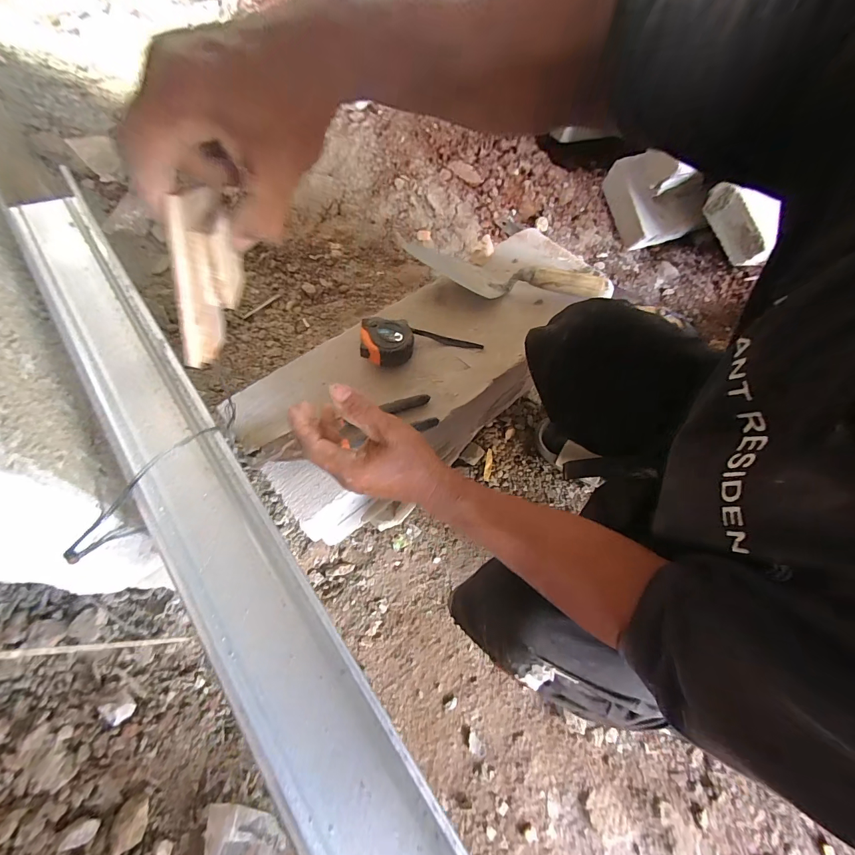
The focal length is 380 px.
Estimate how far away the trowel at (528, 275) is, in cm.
58.1
